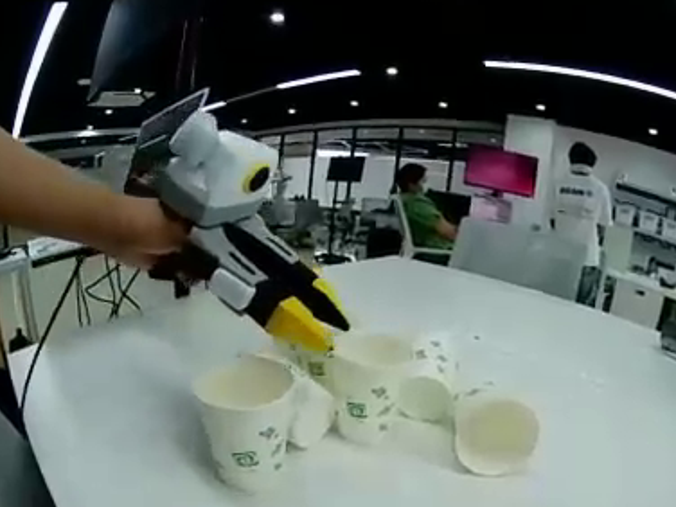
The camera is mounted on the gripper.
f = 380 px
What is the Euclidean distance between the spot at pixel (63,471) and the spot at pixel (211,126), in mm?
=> I get 296 millimeters.
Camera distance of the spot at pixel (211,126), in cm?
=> I'd say 26.3 centimeters.
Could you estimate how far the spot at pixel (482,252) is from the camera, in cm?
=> About 125.9 centimeters.
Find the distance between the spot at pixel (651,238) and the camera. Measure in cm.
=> That's 335.8 centimeters.
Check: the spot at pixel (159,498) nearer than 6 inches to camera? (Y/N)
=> N
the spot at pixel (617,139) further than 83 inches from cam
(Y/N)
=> Y
